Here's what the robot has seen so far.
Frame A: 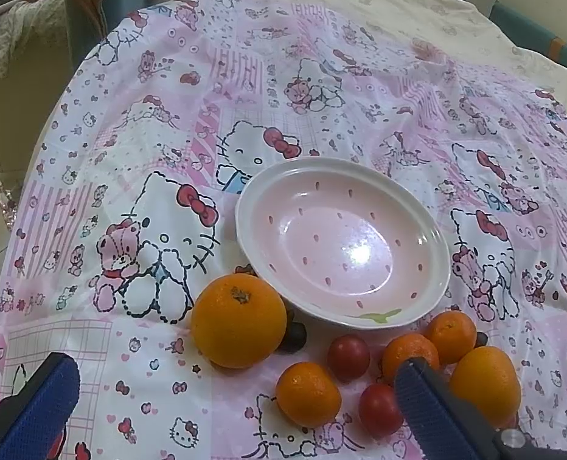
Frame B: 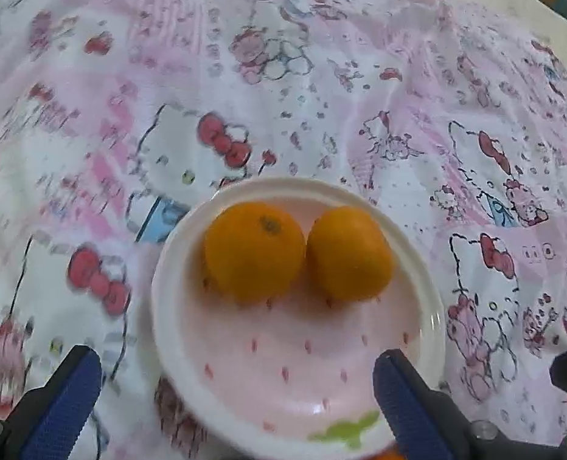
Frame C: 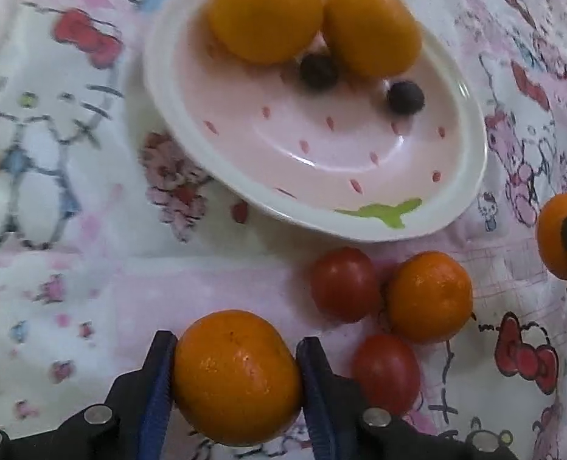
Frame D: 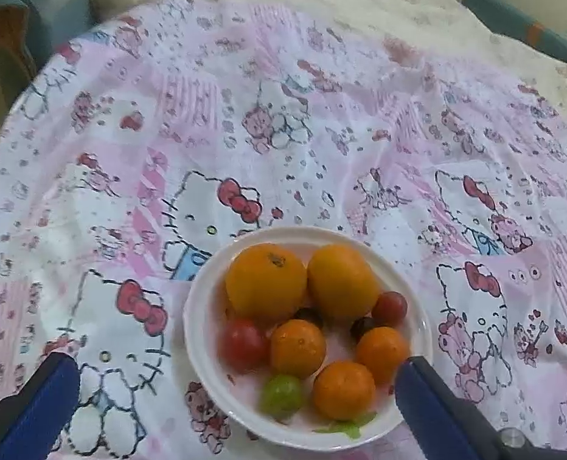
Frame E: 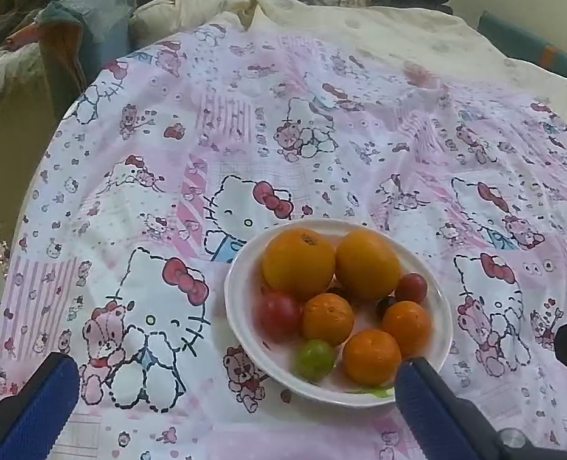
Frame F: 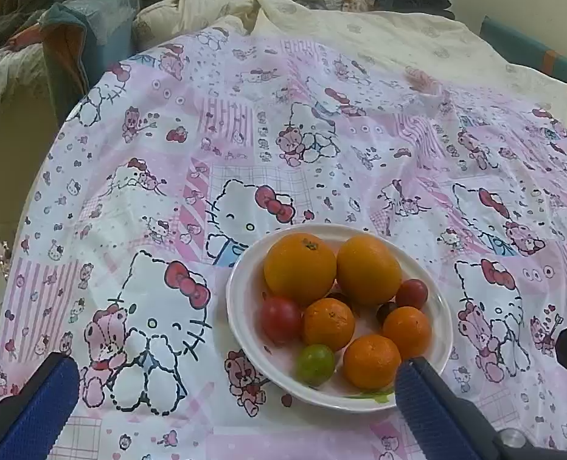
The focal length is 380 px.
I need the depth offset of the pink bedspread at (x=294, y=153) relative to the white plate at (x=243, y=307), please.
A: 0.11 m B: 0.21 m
B
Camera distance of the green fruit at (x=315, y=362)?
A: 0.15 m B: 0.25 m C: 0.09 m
B
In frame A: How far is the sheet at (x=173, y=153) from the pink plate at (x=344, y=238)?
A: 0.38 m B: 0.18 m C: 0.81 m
B
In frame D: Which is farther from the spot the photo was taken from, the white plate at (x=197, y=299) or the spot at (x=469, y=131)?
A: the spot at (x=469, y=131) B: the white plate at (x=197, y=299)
A
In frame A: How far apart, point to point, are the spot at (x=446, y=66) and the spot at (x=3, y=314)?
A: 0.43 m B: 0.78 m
B
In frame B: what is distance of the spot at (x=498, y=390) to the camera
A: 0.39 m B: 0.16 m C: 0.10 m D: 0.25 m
D
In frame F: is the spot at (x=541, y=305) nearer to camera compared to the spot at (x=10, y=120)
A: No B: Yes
B
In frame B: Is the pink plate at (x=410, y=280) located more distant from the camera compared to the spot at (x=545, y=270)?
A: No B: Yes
A
